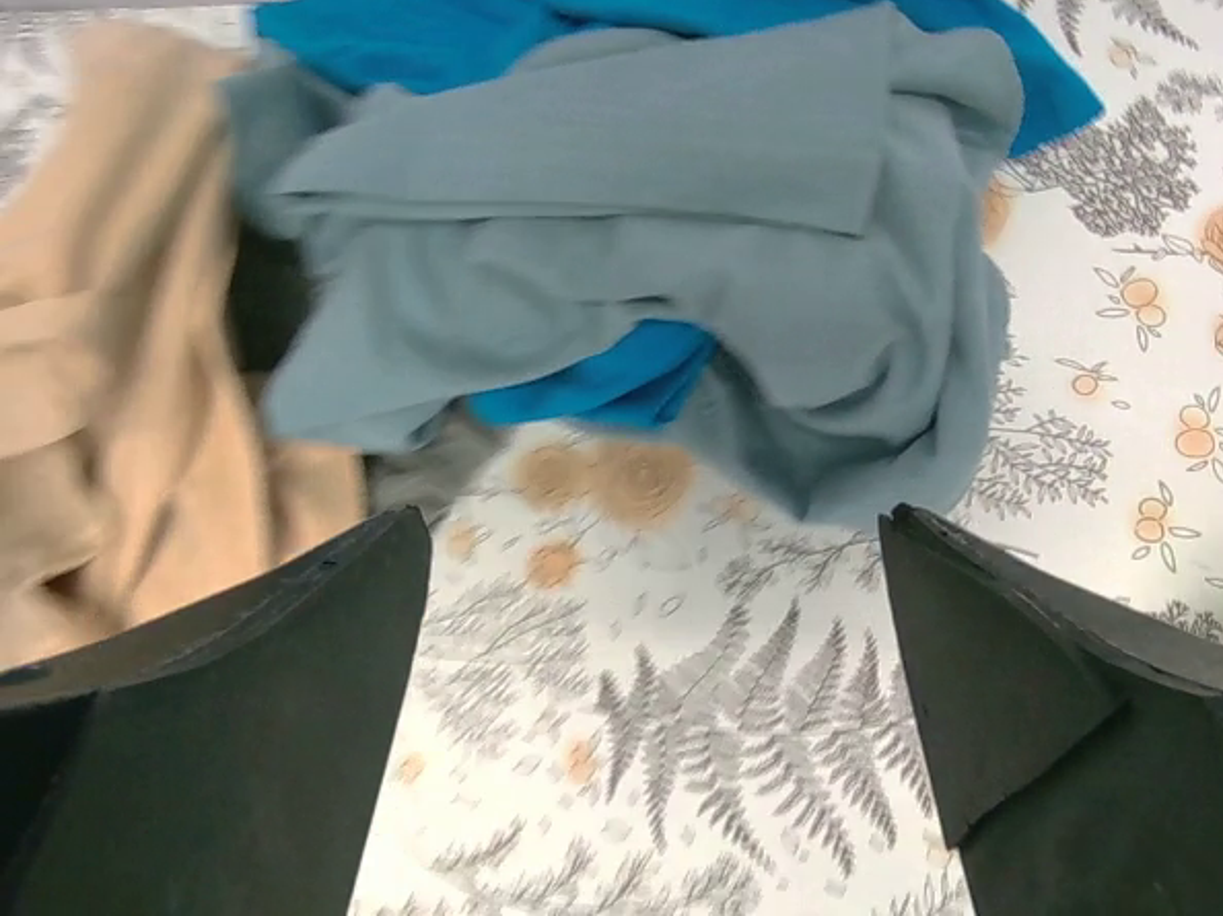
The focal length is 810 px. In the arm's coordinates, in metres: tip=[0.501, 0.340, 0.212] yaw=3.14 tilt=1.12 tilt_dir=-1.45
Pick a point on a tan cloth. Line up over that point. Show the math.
Tan cloth: pixel (145, 484)
Where the gripper would land: (771, 575)
Offset right in the image ≈ -0.209 m
Offset up in the image ≈ 0.029 m
Image right, in the arm's axes = (cos(yaw), sin(yaw)) = (cos(3.14), sin(3.14)) = (-1.000, 0.002)
Image up, in the arm's axes = (-sin(yaw), cos(yaw)) = (-0.002, -1.000)
Move = offset right × image right + offset up × image up = -0.209 × (-1.000, 0.002) + 0.029 × (-0.002, -1.000) = (0.209, -0.029) m
Goal = tip + move = (0.501, 0.340) + (0.209, -0.029) = (0.710, 0.311) m
Length of the move = √(0.209² + (-0.029)²) = 0.211 m
Lined up before the move (within 0.02 m)? 0.211 ≥ 0.02, so no
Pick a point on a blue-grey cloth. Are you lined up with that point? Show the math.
Blue-grey cloth: pixel (771, 190)
Where the gripper would land: (771, 575)
Offset right in the image ≈ 0.017 m
Offset up in the image ≈ 0.109 m
Image right, in the arm's axes = (cos(yaw), sin(yaw)) = (cos(3.14), sin(3.14)) = (-1.000, 0.002)
Image up, in the arm's axes = (-sin(yaw), cos(yaw)) = (-0.002, -1.000)
Move = offset right × image right + offset up × image up = 0.017 × (-1.000, 0.002) + 0.109 × (-0.002, -1.000) = (-0.017, -0.109) m
Goal = tip + move = (0.501, 0.340) + (-0.017, -0.109) = (0.484, 0.231) m
Length of the move = √((-0.017)² + (-0.109)²) = 0.110 m
Lined up (within 0.02 m)? 0.110 ≥ 0.02, so no
